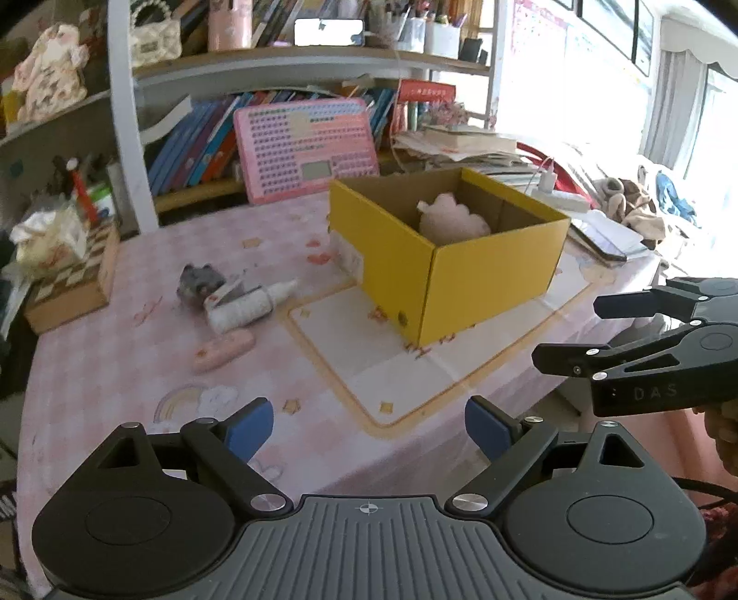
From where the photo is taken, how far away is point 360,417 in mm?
290

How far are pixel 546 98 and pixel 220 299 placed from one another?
1799 mm

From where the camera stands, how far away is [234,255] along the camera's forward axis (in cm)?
49.7

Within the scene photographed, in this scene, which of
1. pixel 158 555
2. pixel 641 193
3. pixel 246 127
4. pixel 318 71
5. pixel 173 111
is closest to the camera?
pixel 158 555

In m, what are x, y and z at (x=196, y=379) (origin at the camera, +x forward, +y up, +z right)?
(0.311, -0.061, -0.174)

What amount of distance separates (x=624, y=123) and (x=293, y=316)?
9.951 ft

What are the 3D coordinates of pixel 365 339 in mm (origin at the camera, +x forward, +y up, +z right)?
(367, -23, -5)

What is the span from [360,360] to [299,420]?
0.091 m

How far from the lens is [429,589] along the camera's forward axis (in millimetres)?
39

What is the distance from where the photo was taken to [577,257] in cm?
54.9

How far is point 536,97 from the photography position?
1.287 m

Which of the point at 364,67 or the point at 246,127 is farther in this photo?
the point at 364,67

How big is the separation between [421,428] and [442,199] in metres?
0.337

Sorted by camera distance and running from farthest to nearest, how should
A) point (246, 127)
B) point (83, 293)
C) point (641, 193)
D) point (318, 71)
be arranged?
point (641, 193)
point (318, 71)
point (246, 127)
point (83, 293)

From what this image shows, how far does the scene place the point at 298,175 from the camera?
0.680m

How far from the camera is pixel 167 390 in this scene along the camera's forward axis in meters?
0.296

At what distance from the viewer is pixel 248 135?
60.5 cm

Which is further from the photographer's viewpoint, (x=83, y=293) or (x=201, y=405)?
(x=83, y=293)

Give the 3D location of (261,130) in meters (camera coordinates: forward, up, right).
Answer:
(0.615, 0.390, -0.226)

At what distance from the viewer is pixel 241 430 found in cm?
10.8

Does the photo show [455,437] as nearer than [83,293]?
Yes

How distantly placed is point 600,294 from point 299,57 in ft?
2.559

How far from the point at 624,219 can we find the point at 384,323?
1762 mm
